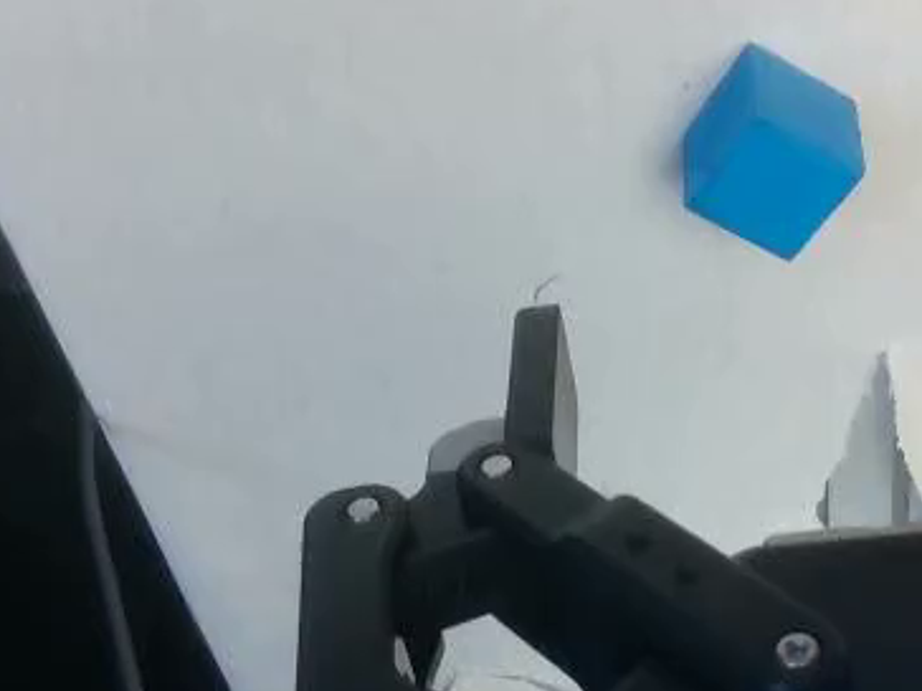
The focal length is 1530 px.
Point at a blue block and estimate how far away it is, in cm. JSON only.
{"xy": [773, 145], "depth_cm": 55.7}
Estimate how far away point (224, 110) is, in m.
0.610
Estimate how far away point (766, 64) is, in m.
0.575
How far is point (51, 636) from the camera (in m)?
1.417
